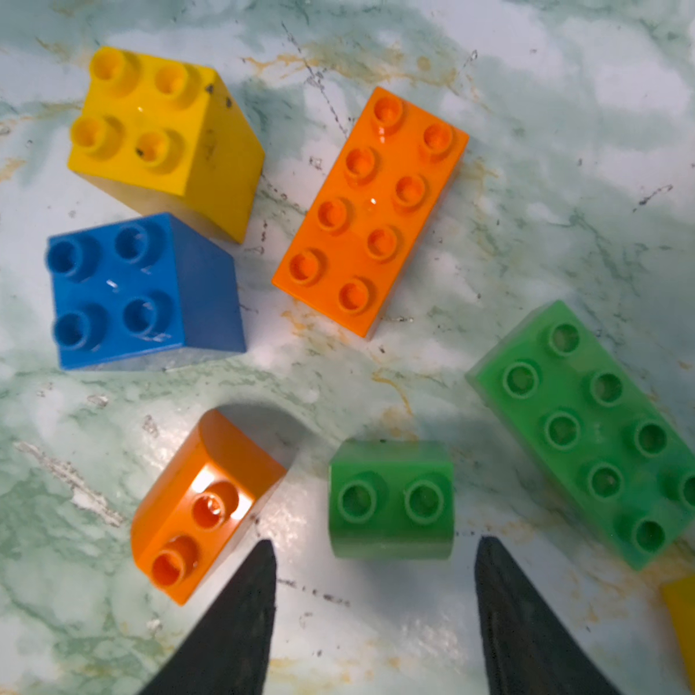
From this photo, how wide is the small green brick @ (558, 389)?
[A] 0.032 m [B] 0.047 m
[A] 0.032 m
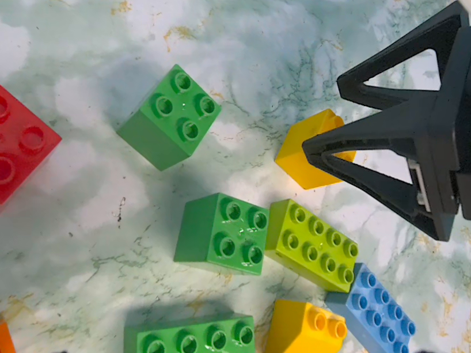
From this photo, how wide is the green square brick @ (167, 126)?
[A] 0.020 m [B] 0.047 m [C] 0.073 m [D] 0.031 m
[D] 0.031 m
